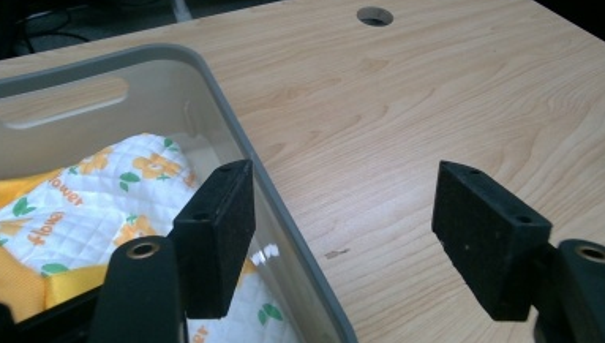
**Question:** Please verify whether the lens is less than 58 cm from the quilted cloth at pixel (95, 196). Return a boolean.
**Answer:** true

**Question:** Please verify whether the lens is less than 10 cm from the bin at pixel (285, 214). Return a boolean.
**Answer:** false

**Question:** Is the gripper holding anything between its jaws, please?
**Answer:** No, nothing is held.

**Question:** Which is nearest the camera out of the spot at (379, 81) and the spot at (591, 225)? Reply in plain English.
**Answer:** the spot at (591, 225)

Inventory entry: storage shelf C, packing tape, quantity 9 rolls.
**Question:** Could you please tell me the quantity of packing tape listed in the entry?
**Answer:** The entry lists 9 rolls of packing tape.

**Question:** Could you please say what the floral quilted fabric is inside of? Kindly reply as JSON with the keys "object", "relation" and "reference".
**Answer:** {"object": "floral quilted fabric", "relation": "in", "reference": "grey plastic bin"}

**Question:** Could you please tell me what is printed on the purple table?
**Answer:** The table isn't purple; it's light wood-look.

